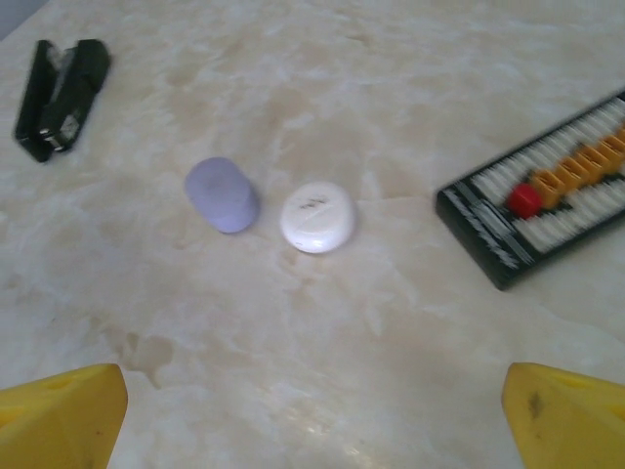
How far ahead of the fingertips, along the approach axis, is the black stapler located at column 62, row 97?

32.1cm along the approach axis.

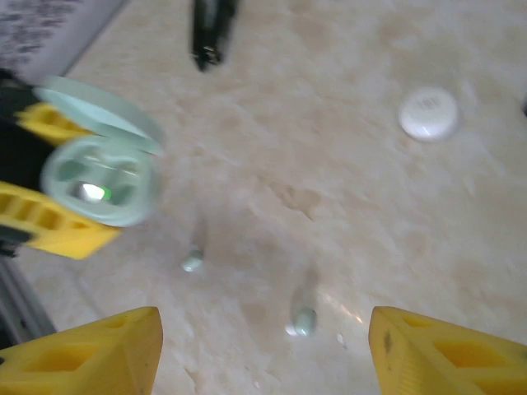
How far ahead of the fingertips, along the approach axis, is the case located at column 103, row 182?

7.5cm along the approach axis.

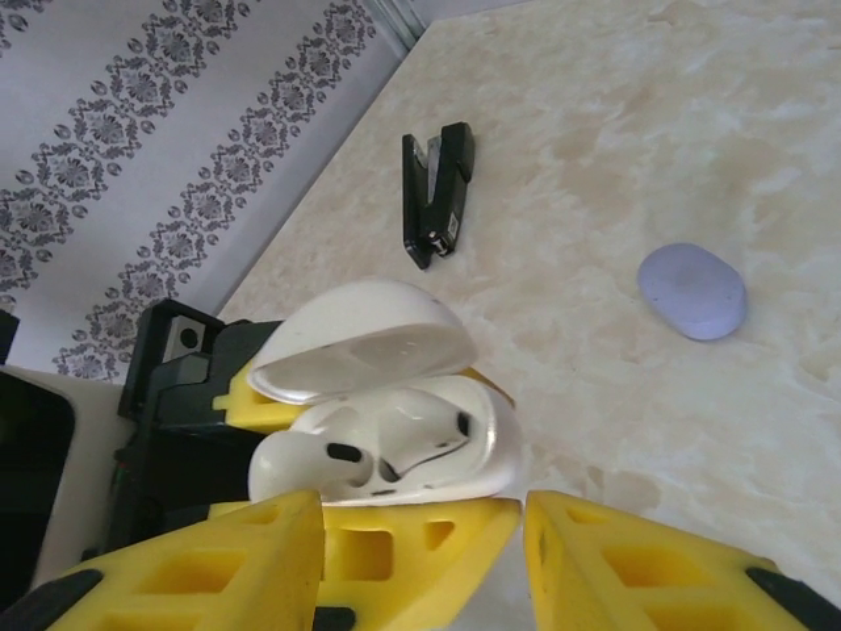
How far ahead of the fingertips, along the approach axis, is the white case located at column 381, row 345?

1.3cm along the approach axis.

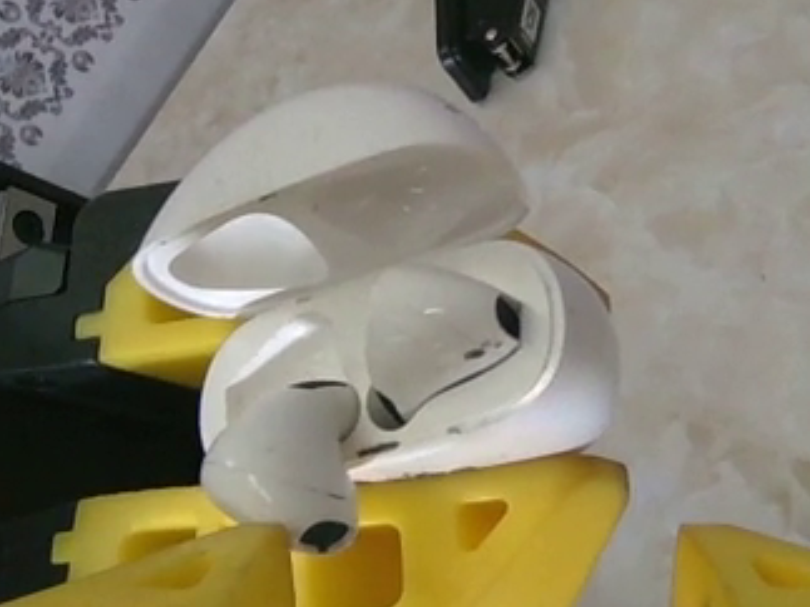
How far ahead of the fingertips, along the approach axis, is the case located at column 500, row 364?

1.3cm along the approach axis.

